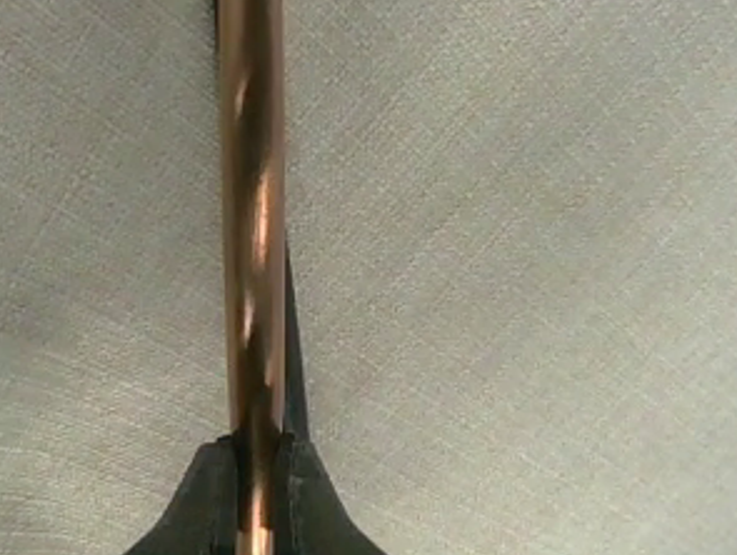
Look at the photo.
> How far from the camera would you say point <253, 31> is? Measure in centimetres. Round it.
12 cm
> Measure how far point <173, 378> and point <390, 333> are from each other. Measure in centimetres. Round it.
4 cm
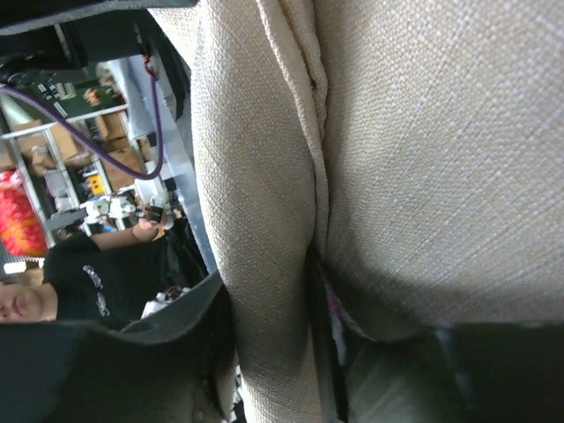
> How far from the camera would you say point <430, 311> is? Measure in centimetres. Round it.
9 cm
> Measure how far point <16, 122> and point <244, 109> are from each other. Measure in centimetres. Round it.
438 cm
